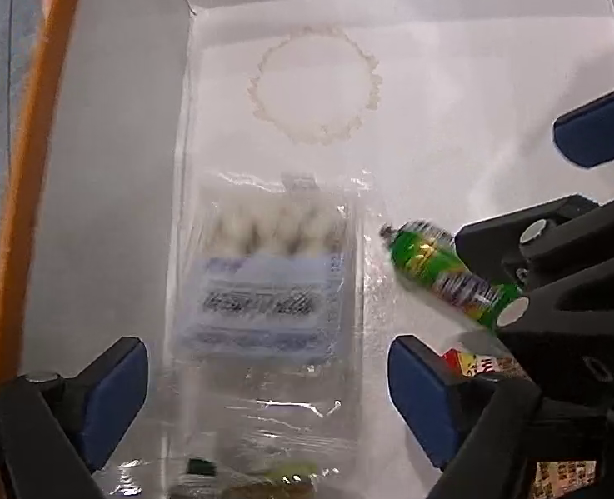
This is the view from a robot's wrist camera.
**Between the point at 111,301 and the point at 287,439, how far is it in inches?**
~3.4 inches.

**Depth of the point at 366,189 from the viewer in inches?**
~9.8 inches.

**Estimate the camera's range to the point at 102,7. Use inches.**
~7.2 inches.

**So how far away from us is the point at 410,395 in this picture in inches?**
~5.0 inches.

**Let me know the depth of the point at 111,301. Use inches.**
~7.3 inches.

